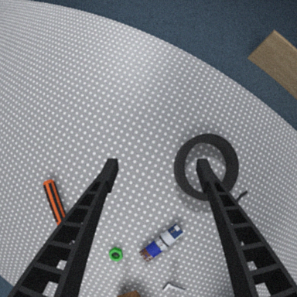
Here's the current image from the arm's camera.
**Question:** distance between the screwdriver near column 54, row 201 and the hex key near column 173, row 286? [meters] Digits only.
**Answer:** 0.231

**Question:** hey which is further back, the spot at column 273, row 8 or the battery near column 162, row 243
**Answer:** spot at column 273, row 8

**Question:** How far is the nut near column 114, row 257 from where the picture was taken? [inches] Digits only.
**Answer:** 9.2

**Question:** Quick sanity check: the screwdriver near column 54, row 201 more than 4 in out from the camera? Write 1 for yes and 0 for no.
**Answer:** 1

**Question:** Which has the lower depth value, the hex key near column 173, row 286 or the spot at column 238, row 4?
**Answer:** hex key near column 173, row 286

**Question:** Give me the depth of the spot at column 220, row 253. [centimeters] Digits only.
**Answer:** 24.8

